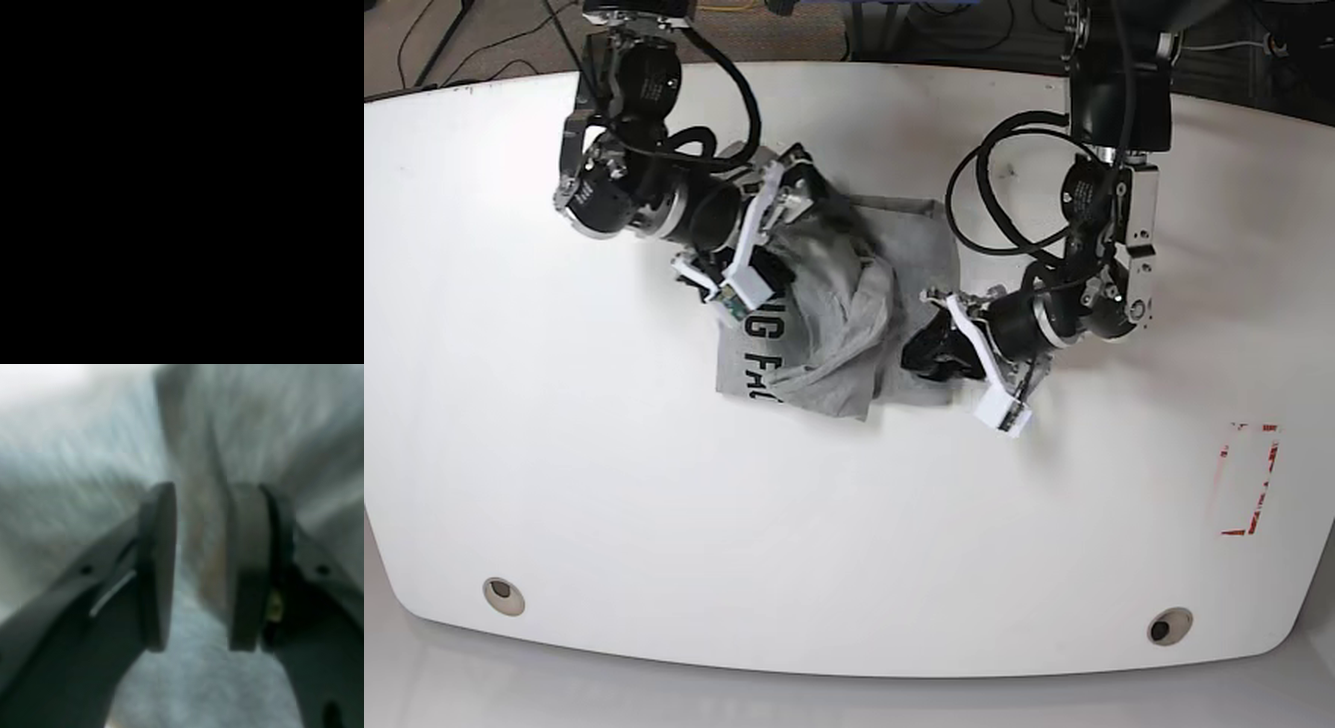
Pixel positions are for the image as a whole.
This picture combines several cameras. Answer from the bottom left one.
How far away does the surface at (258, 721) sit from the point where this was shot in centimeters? roughly 15.3 cm
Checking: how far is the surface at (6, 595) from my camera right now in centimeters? roughly 13.7 cm
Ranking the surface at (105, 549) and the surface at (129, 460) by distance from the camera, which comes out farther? the surface at (129, 460)
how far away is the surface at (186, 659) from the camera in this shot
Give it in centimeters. roughly 15.0 cm
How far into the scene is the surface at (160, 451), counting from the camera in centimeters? roughly 15.7 cm
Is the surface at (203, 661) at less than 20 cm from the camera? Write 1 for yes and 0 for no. 1
